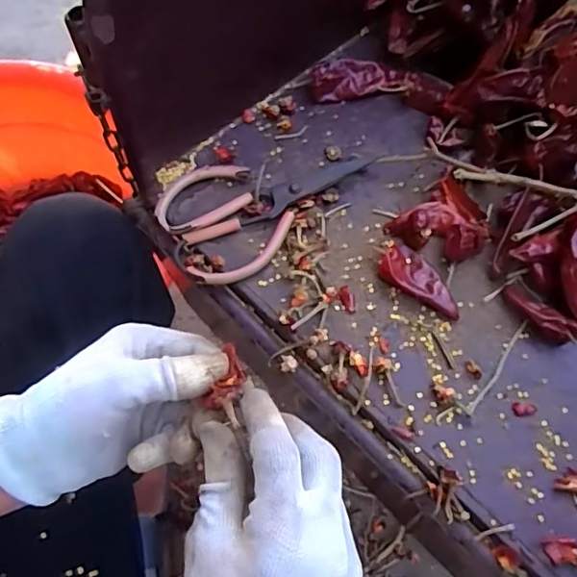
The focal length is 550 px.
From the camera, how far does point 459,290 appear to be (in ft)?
1.453

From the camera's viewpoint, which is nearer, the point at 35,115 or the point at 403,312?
the point at 403,312

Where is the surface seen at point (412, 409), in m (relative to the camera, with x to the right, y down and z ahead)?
(0.089, 0.087, 0.397)

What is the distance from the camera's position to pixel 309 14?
0.533m

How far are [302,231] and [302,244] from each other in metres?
0.014

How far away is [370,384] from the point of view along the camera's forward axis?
403 millimetres

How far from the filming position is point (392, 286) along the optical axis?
0.439 meters

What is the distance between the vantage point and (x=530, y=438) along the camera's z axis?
1.278 feet

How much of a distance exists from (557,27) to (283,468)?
42.5 cm

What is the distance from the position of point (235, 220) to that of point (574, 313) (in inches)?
10.81

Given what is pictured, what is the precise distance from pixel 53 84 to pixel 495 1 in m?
0.679

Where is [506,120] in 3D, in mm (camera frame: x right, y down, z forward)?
(190, -147, 484)

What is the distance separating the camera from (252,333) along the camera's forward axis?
1.425 feet

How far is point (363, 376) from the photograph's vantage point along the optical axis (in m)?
0.403

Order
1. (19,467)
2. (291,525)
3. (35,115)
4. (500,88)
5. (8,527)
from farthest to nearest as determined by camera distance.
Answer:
1. (35,115)
2. (500,88)
3. (8,527)
4. (19,467)
5. (291,525)

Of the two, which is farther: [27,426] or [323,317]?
[323,317]

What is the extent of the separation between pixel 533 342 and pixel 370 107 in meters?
0.266

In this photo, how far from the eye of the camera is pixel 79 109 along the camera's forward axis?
890 millimetres

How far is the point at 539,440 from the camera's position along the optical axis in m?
0.389

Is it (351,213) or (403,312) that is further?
(351,213)

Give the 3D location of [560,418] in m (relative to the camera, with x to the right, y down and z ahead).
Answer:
(0.195, 0.093, 0.397)

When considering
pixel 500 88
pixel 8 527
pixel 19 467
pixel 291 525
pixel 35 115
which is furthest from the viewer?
pixel 35 115

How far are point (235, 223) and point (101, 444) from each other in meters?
0.220
